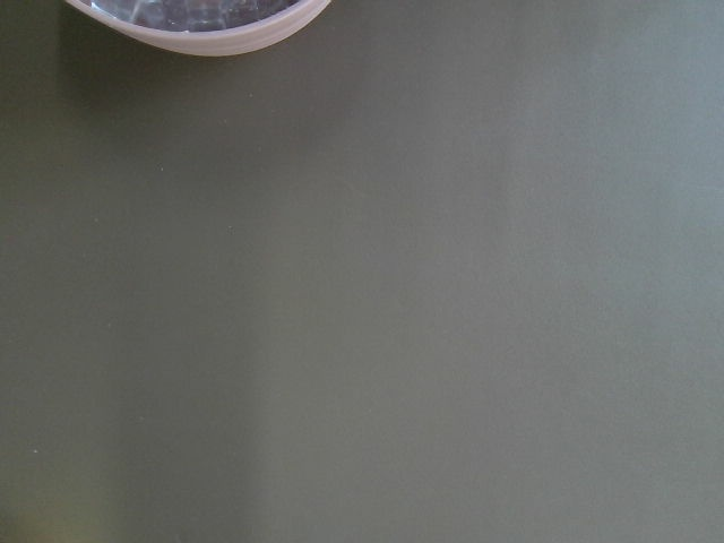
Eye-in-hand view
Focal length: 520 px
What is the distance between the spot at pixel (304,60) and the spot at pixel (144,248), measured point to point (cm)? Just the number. 16.2
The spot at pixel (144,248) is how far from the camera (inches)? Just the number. 13.4
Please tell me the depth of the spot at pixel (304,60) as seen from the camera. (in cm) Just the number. 34.4
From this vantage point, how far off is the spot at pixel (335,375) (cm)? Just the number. 34.9
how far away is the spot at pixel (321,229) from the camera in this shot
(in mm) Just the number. 347
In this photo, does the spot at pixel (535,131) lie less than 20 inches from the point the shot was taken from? yes
